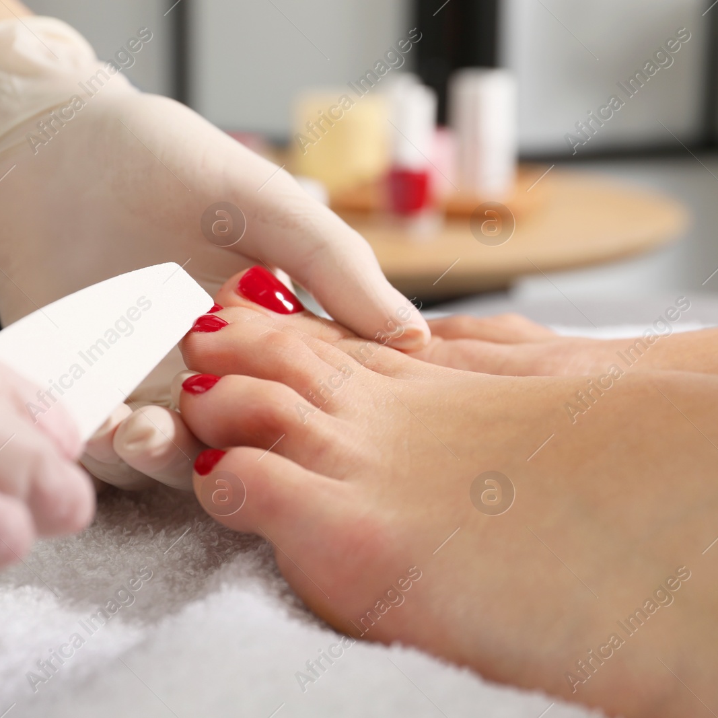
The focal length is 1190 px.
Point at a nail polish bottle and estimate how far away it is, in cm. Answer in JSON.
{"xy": [411, 147], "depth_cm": 71.0}
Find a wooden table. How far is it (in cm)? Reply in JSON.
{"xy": [535, 238], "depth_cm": 66.2}
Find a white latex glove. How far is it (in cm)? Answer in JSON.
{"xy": [112, 198], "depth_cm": 36.0}
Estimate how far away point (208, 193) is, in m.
0.355
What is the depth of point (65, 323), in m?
0.297
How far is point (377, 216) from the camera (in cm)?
70.5
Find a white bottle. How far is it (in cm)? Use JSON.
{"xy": [485, 130], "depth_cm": 73.6}
